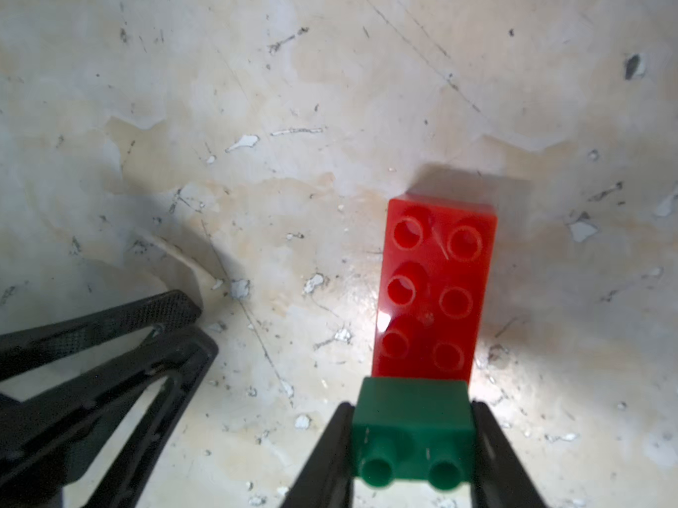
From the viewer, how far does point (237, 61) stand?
0.407ft

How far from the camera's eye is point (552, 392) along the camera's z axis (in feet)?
0.348

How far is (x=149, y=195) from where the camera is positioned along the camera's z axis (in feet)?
0.504

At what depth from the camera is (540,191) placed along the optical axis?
9.3cm

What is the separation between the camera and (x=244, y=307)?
14.8 cm

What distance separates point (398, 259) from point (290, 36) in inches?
3.19

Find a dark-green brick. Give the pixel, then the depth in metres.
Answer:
(412, 424), 0.079 metres

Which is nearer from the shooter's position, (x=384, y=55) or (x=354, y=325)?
(x=384, y=55)

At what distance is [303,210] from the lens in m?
0.127

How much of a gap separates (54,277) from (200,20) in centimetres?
13.5

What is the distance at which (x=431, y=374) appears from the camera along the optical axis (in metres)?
0.096

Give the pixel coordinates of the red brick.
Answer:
(431,291)

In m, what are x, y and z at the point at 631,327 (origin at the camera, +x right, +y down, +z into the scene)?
(0.092, 0.022, 0.092)

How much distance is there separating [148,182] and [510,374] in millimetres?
158

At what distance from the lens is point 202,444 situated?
175 mm

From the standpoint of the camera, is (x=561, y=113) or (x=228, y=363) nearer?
(x=561, y=113)

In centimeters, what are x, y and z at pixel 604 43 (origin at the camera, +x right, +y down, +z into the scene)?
(7.4, -5.5, 7.8)

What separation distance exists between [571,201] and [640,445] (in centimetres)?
8.1
